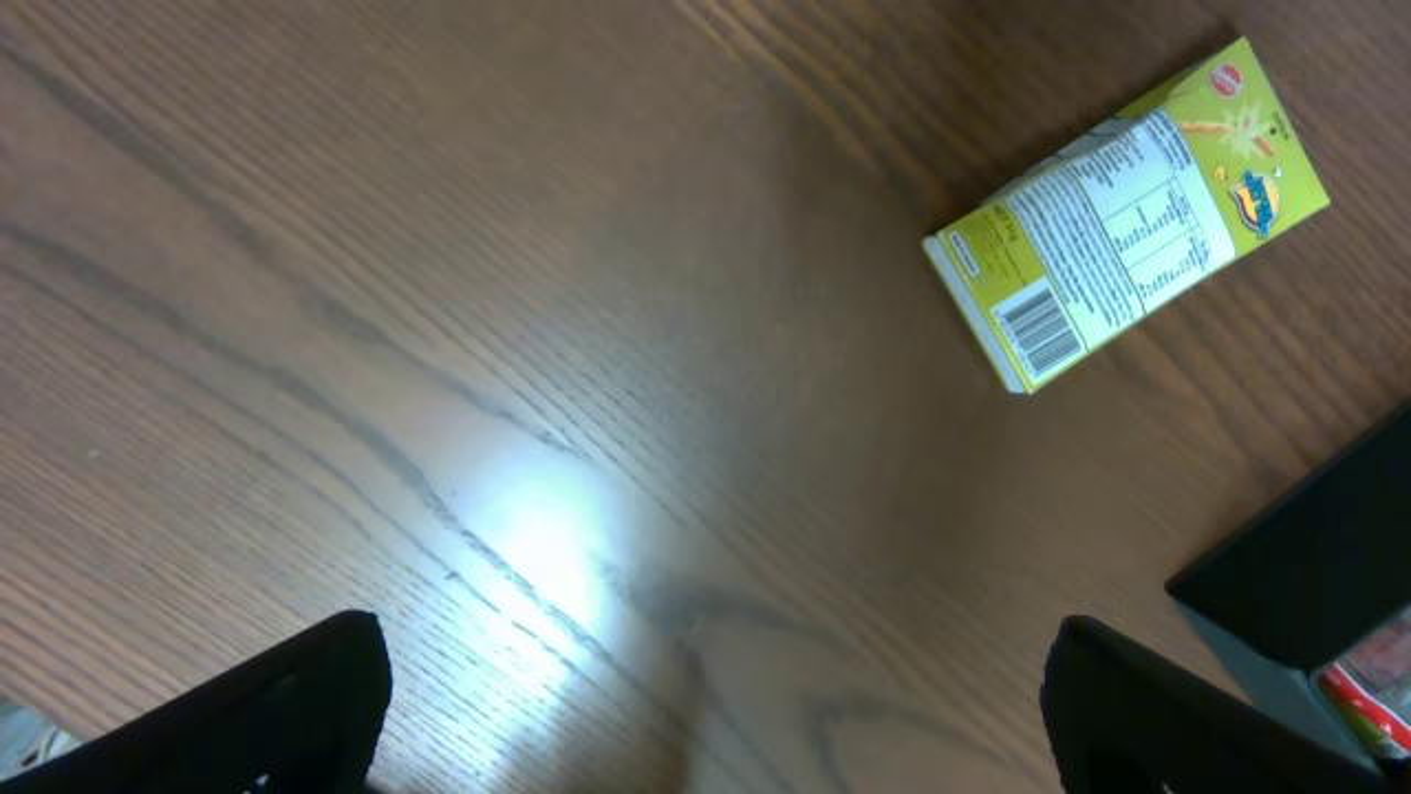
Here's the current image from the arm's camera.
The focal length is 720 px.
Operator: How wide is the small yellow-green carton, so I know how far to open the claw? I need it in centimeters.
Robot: 8
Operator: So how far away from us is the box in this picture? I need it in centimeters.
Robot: 30
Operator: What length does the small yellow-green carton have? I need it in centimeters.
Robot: 15
